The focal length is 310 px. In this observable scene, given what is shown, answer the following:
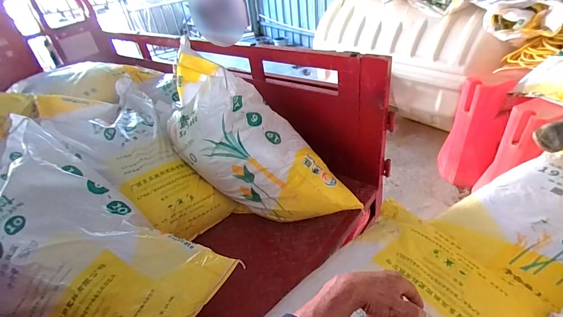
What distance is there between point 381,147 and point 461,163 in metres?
1.268

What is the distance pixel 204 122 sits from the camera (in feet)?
3.456

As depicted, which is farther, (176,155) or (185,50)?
(185,50)

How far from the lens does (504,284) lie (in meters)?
0.839

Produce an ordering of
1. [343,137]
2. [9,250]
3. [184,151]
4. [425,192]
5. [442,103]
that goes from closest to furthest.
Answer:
1. [9,250]
2. [184,151]
3. [343,137]
4. [425,192]
5. [442,103]

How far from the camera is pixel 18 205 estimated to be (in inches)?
33.01

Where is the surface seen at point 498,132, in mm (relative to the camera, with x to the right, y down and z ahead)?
(1382, -165, 1977)

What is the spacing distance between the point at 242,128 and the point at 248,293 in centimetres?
55.1

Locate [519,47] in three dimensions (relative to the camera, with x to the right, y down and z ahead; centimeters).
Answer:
(158.1, -73.7, 206.5)

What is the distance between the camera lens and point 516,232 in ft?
3.253

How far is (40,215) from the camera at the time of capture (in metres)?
0.815

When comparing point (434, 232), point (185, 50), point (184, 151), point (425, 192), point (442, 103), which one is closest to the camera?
point (434, 232)

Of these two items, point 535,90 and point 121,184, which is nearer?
point 121,184

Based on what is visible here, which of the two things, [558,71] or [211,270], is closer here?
[211,270]

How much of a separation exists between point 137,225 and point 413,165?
7.011ft

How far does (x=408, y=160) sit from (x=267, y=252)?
179.4cm

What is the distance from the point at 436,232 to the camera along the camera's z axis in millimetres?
972

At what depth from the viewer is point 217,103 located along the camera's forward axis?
1.046 m

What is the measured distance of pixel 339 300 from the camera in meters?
0.363

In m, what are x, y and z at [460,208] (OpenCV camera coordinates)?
(0.639, 0.178, 1.108)

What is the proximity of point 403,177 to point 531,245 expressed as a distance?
4.649ft

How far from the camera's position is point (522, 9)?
2.000 metres

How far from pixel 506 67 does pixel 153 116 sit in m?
2.174
